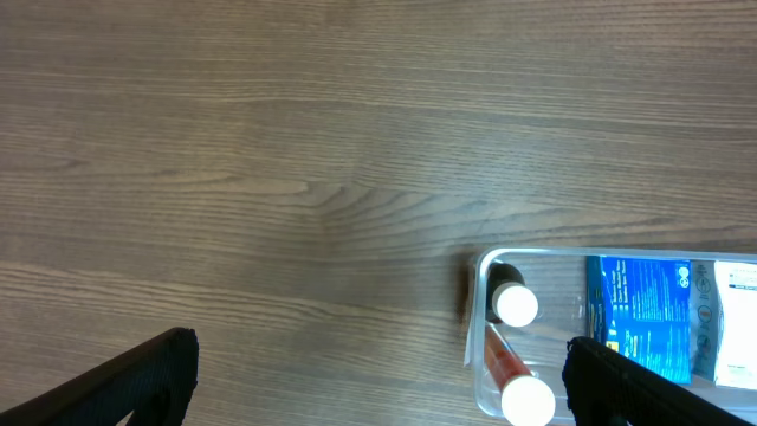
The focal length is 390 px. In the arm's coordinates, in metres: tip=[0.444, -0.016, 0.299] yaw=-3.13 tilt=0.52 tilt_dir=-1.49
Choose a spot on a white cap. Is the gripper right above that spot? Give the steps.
White cap: at (526, 392)
Spot straight below the gripper: (390, 265)
Offset right in the picture ≈ 0.091 m
Offset up in the picture ≈ -0.072 m
Picture right, in the arm's axes = (cos(yaw), sin(yaw)) = (cos(-3.13), sin(-3.13)) = (-1.000, -0.012)
Picture up, in the arm's axes = (-sin(yaw), cos(yaw)) = (0.012, -1.000)
Move = offset right × picture right + offset up × picture up = 0.091 × (-1.000, -0.012) + (-0.072) × (0.012, -1.000) = (-0.092, 0.071) m
Target = tip + move = (0.444, -0.016) + (-0.092, 0.071) = (0.352, 0.055) m
Length of the move = √((-0.092)² + 0.071²) = 0.116 m
Lined up (within 0.02 m)? 0.116 ≥ 0.02, so no
